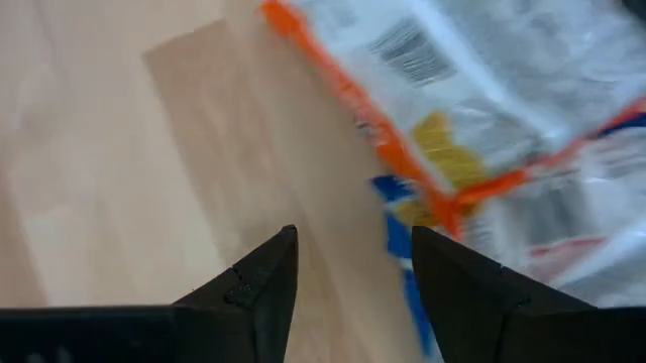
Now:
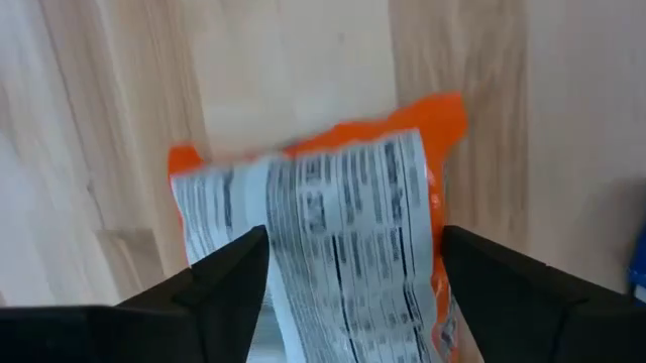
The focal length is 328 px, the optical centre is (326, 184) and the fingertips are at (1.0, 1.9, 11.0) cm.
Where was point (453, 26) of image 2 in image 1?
[212, 114]
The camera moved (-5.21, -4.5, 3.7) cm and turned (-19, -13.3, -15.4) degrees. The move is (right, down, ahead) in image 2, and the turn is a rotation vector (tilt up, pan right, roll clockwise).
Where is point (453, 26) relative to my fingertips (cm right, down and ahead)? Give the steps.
Same point in image 1: (212, 114)
Lens distortion: small
Corrected for the turn = (212, 114) rotated by (19, 13.3, 15.4) degrees = (322, -28)
Shift in x = 322 − 453 = -131 px
Pixels from centre = 322 − 326 = -4 px
Depth = (focal length × move right − pixels from centre × move ahead) ÷ shift = (328 × (-5.21) − (-4) × 3.7) ÷ (-131) = (-1708.88 − (-14.8)) ÷ (-131) = -1694.08 ÷ (-131) = 12.9 cm
Right of the camera = (x − centre x) × depth ÷ focal length = (453 − 326) × 12.9 ÷ 328 = 5.0 cm
Down from the camera = (y − centre y) × depth ÷ focal length = (26 − 184) × 12.9 ÷ 328 = -6.2 cm
Offset = (right, down, depth) − fingertips = (5.0, -6.2, 12.9) − (1.0, 1.9, 11.0) = (4.0, -8.1, 1.9) cm
Between the fingers? no
